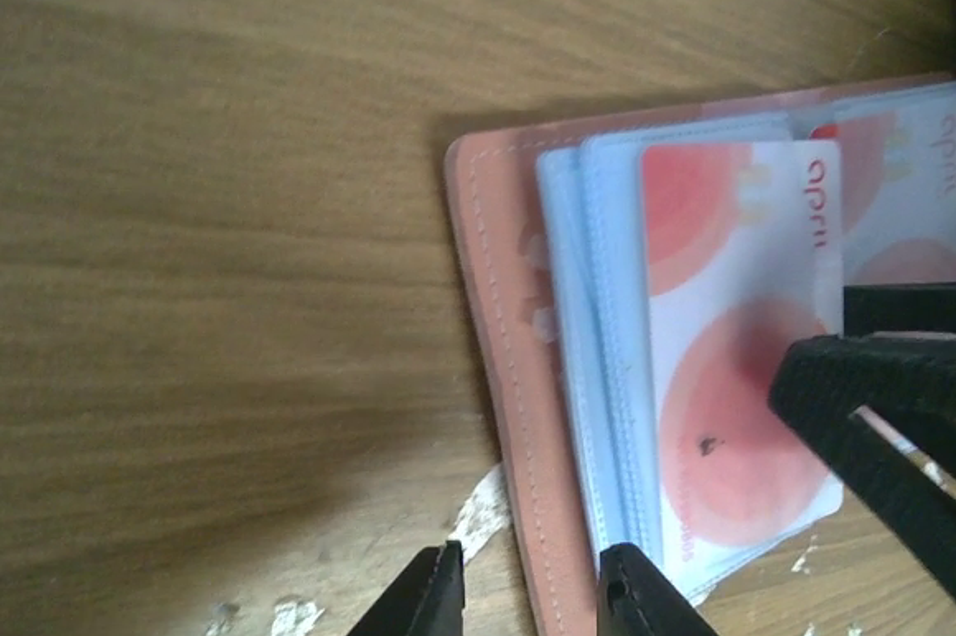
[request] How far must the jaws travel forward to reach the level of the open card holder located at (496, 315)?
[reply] Approx. 4 centimetres
